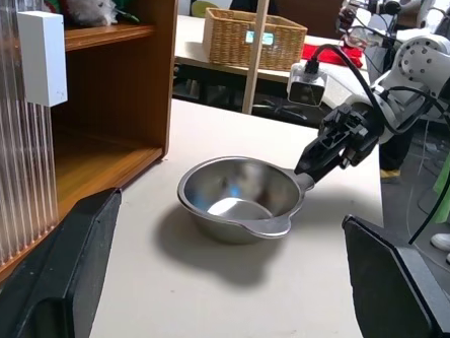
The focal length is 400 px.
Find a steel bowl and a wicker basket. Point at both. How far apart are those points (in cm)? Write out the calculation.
Steel bowl: pixel (242, 199), depth ≈ 44.6 cm
Wicker basket: pixel (228, 34), depth ≈ 118.3 cm
Gap in the image plane ≈ 46.3 cm
Depth gap = 118.3 - 44.6 = 73.7 cm
Distance = sqrt(gap in the image plane^2 + depth gap^2) = sqrt(46.3^2 + 73.7^2) = 87.0 cm
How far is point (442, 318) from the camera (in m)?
0.069
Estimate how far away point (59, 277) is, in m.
0.069
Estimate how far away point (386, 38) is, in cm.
50.3
